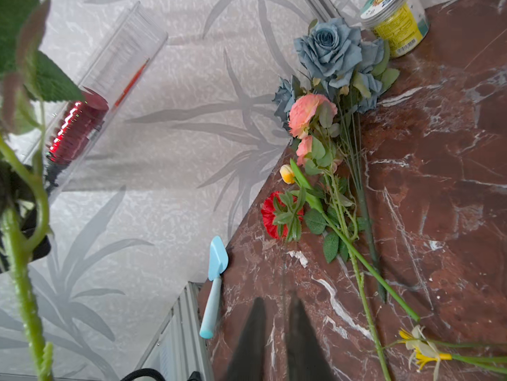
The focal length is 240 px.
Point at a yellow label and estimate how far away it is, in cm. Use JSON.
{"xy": [396, 18], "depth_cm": 37.6}
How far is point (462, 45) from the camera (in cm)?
33.6
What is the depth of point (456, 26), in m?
0.361
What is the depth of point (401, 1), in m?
0.362
